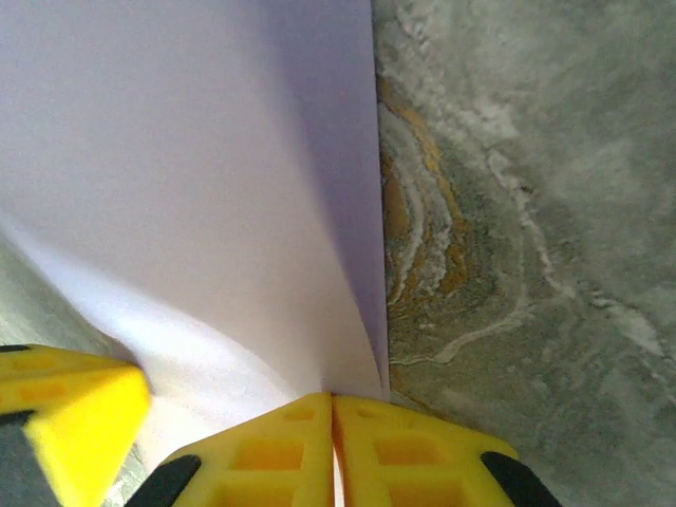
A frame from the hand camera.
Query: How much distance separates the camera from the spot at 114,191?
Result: 9.3 cm
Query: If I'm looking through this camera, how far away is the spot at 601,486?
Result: 6.8 cm
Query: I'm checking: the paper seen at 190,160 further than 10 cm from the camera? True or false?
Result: false
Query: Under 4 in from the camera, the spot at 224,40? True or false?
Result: true
